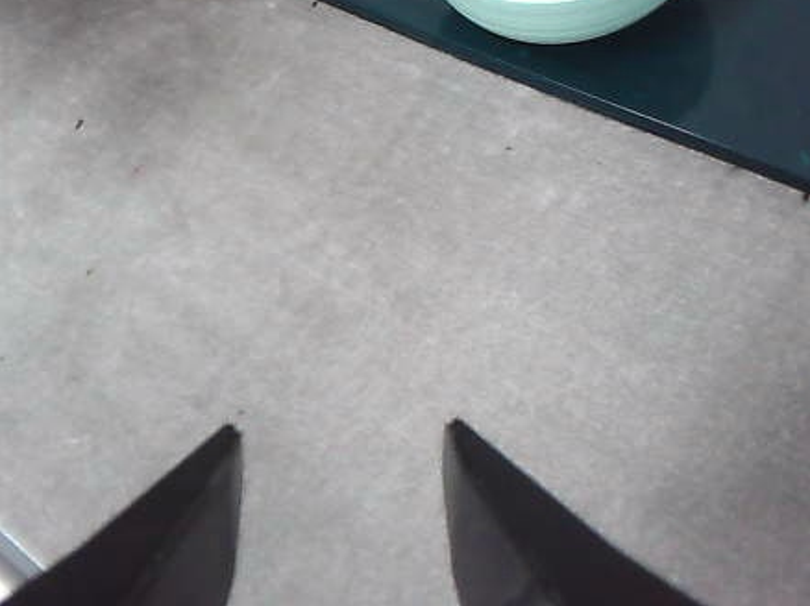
Query: What distance is the dark tray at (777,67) from the robot's fingertips?
Result: ~0.258m
